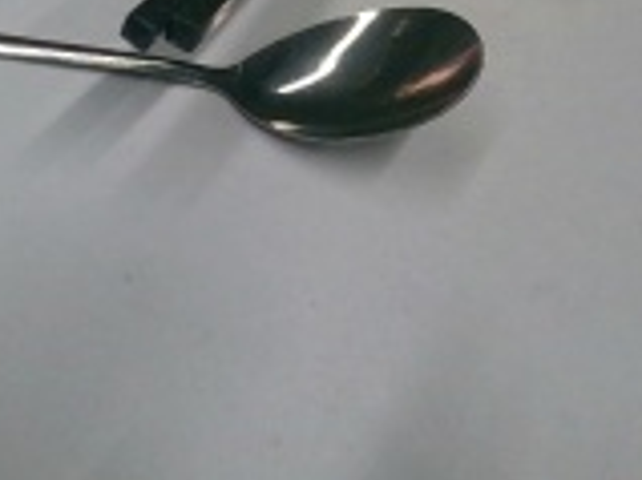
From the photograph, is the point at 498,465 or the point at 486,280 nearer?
the point at 498,465

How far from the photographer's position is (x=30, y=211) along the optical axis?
158 millimetres

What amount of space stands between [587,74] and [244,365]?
0.12 metres

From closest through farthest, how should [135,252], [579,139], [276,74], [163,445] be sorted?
[163,445], [135,252], [276,74], [579,139]

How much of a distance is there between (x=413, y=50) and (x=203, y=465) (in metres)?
0.09

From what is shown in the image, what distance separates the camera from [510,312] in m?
0.17

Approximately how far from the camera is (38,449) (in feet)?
0.43

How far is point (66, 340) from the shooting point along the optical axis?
14.3 cm

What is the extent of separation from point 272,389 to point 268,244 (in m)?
0.03

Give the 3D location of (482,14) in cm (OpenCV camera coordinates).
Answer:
(3.8, -5.5, 22.3)

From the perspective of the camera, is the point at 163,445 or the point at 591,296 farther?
the point at 591,296

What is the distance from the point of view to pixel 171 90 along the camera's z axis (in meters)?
0.18

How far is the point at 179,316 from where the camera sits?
0.496ft

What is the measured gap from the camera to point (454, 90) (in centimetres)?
17.5

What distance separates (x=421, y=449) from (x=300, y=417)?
2.0 centimetres

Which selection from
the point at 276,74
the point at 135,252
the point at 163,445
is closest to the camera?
the point at 163,445

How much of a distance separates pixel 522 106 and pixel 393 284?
62mm

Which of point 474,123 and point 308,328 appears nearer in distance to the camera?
point 308,328

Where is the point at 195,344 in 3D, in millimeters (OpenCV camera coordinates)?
(-22, 18, 149)

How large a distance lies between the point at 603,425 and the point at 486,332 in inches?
0.95

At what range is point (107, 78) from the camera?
0.602 ft

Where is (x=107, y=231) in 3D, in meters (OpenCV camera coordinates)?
(-0.040, -0.002, 0.159)

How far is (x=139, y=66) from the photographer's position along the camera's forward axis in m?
0.19
